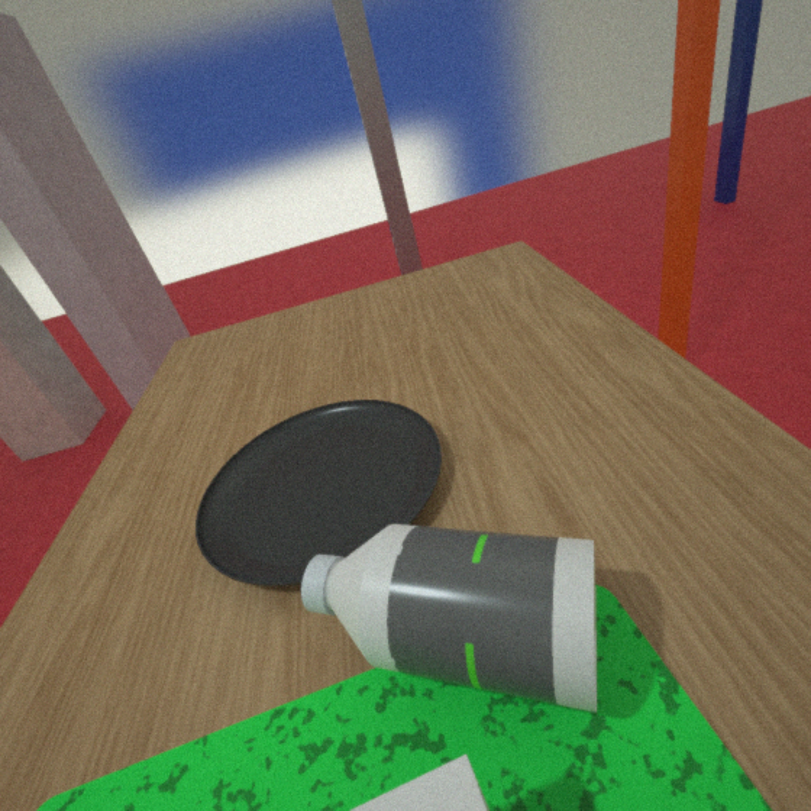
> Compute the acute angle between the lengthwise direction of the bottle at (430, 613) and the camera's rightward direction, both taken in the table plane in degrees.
17°
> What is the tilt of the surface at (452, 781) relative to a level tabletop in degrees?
0°
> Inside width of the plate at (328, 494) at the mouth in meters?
0.192m
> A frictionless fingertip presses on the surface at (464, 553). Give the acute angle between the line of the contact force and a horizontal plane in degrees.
84°
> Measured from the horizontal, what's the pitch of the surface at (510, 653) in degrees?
59°
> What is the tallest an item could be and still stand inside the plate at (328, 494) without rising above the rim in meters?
0.013m
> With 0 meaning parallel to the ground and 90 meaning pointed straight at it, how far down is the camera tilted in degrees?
33°
